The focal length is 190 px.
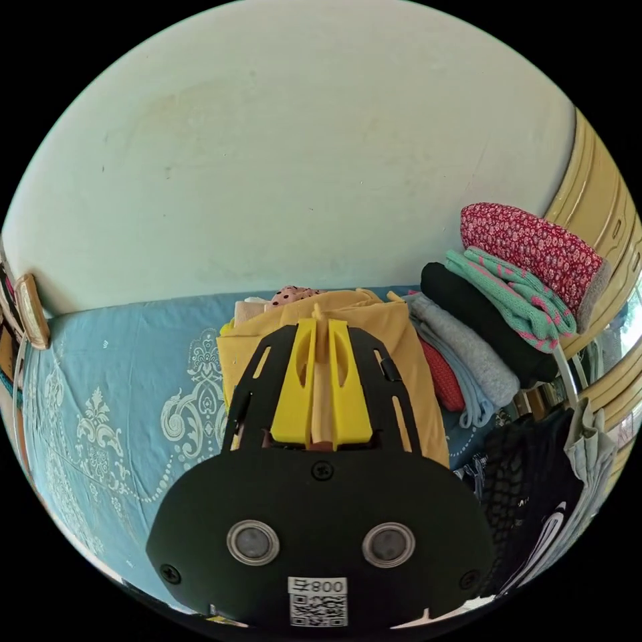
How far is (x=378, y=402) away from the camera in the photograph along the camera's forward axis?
0.070m

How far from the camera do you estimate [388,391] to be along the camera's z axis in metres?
0.074

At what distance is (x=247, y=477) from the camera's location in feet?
0.136

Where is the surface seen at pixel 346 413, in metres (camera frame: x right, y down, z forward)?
(0.009, 0.033, 0.067)

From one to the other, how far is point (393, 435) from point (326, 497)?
0.033 metres

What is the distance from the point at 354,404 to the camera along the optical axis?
70 millimetres

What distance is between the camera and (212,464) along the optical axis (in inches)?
1.68

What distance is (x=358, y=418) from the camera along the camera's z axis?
6.5 cm

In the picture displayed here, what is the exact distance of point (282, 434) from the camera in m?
0.060

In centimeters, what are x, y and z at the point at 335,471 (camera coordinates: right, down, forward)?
(0.3, 4.1, 4.5)

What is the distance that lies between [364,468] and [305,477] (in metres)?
0.017

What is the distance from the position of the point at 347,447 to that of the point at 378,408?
1.9 cm

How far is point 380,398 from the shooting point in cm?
7.2

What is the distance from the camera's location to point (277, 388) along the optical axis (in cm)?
7.5

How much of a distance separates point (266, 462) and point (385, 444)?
40 mm

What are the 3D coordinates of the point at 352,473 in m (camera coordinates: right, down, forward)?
(0.008, 0.042, 0.044)
